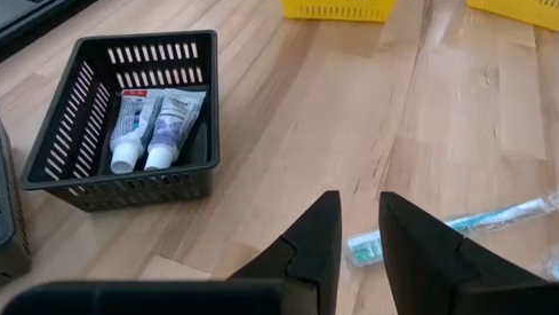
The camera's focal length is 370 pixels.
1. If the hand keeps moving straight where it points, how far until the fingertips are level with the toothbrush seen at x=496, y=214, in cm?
15.1 cm.
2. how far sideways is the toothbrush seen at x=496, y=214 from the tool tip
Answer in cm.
11.8 cm to the right.
